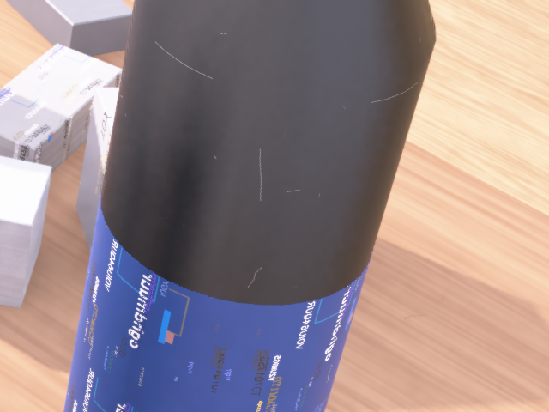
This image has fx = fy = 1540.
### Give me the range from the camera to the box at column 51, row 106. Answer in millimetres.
755

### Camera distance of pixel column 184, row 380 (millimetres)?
471

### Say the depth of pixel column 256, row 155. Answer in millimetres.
423

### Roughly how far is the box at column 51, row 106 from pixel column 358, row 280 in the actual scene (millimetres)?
319

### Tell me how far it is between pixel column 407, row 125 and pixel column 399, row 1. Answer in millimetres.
43

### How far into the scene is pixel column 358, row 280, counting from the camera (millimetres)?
476

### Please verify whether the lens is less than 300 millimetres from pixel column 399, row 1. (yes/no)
no

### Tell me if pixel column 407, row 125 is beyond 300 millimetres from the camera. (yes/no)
yes

